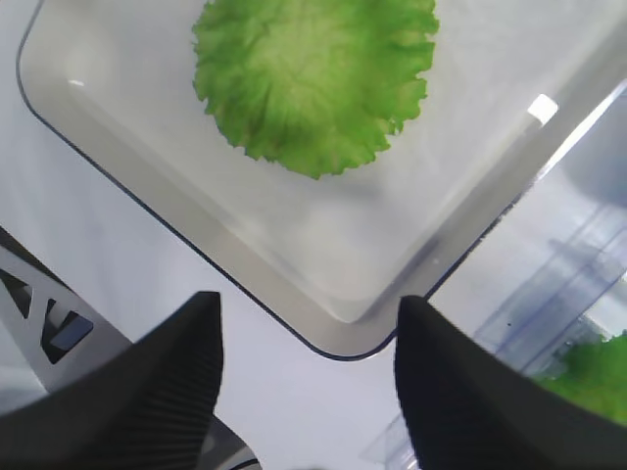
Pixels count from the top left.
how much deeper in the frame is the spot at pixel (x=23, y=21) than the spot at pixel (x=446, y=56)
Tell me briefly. Around 6.4 cm, I think.
